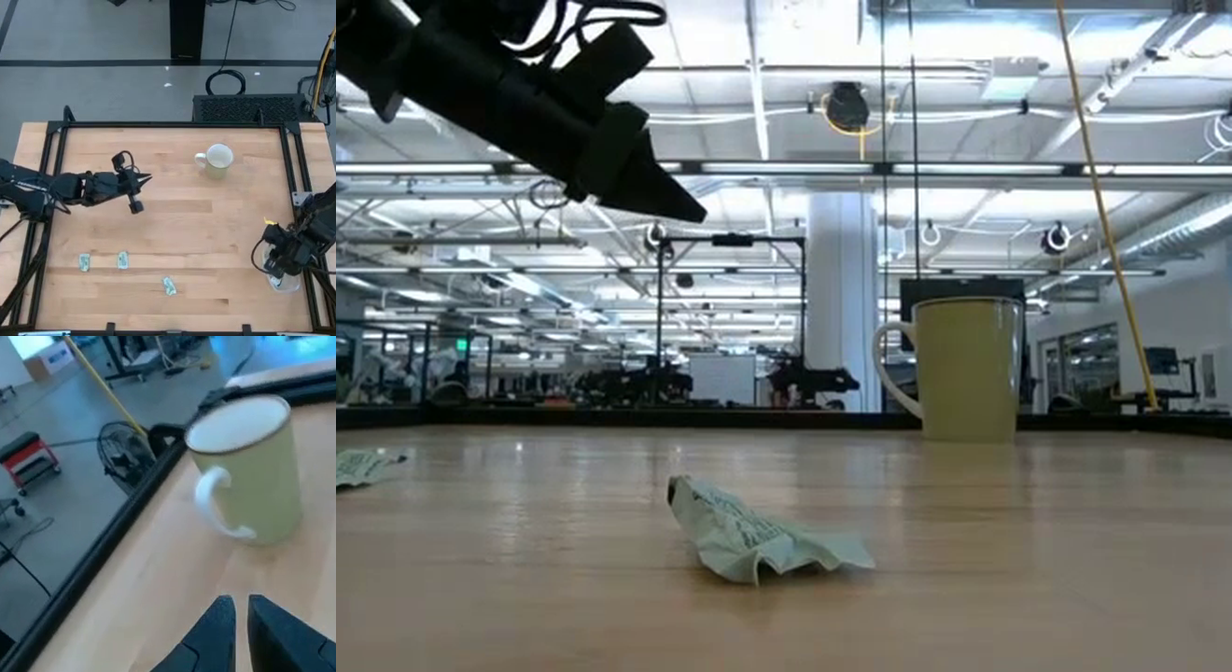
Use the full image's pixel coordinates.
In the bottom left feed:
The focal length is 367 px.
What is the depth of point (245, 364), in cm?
342.0
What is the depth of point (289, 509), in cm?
34.8
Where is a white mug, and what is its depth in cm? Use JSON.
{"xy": [246, 467], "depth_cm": 30.0}
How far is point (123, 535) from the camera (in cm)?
46.6
